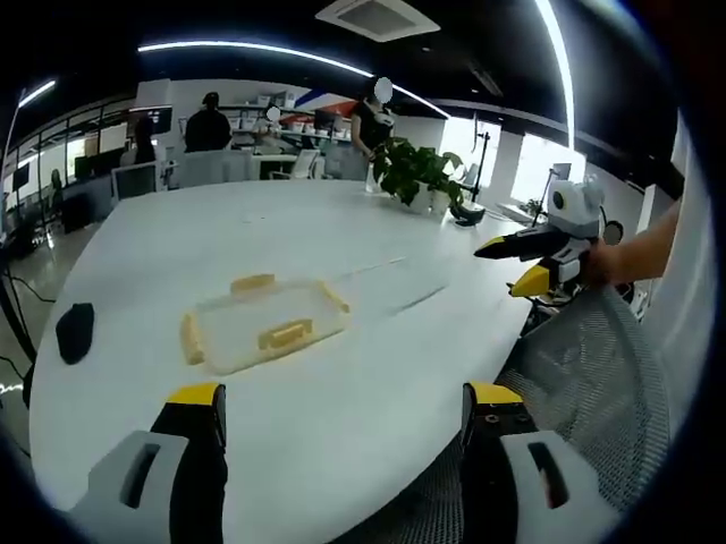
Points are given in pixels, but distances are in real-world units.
The spot at x=219, y=162 and the spot at x=470, y=358 sit about 150.9 cm from each other.
In this image, the depth of the spot at x=298, y=436 is roughly 15.7 cm.
Straight-line distance, the spot at x=298, y=436 to the spot at x=335, y=390: 5.9 cm.
Weighing the spot at x=429, y=391 against the spot at x=219, y=162 for camera distance, the nearer is the spot at x=429, y=391.
The depth at the spot at x=335, y=390 is 20.5 cm.
Between the spot at x=317, y=272 and the spot at x=470, y=358, the more distant from the lens is the spot at x=317, y=272.
The distance from the camera to the spot at x=170, y=283 is 28.5 cm.
The Euclidean distance from the spot at x=429, y=391 to the spot at x=170, y=283 measures 37.7 cm.
